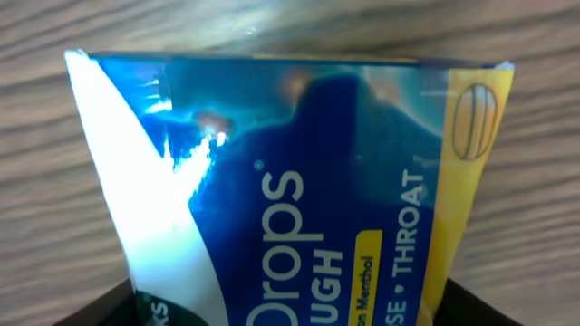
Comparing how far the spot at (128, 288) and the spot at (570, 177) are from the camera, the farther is the spot at (570, 177).
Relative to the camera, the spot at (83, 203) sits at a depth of ten centimetres.
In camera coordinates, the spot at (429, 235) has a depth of six centimetres.
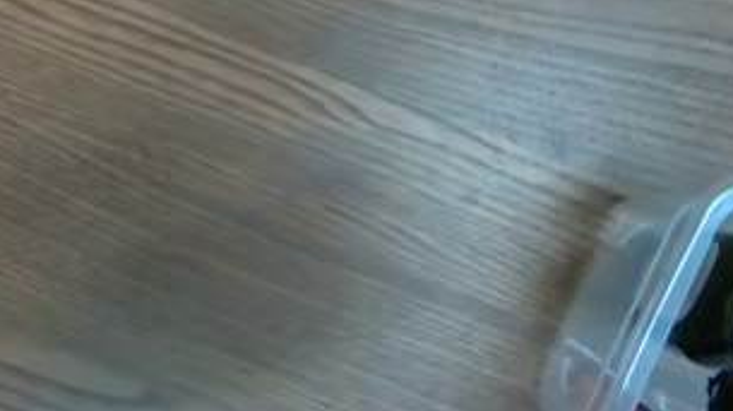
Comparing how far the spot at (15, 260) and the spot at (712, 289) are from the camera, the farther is the spot at (15, 260).
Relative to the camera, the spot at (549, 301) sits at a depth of thirty-seven centimetres.
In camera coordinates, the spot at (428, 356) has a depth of thirty-seven centimetres.
